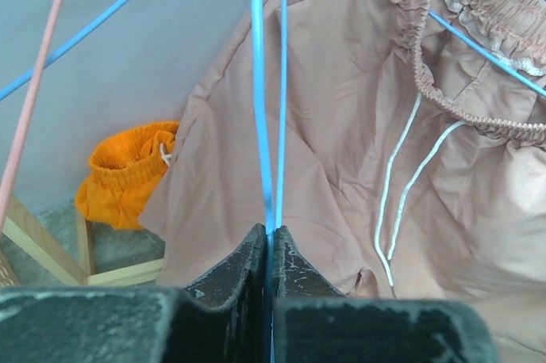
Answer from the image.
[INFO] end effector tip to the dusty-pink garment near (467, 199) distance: 11 in.
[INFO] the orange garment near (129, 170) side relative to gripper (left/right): Left.
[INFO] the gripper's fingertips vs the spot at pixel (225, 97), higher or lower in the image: Lower.
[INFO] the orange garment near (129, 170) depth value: 18 in.
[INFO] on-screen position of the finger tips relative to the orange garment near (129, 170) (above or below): Below.
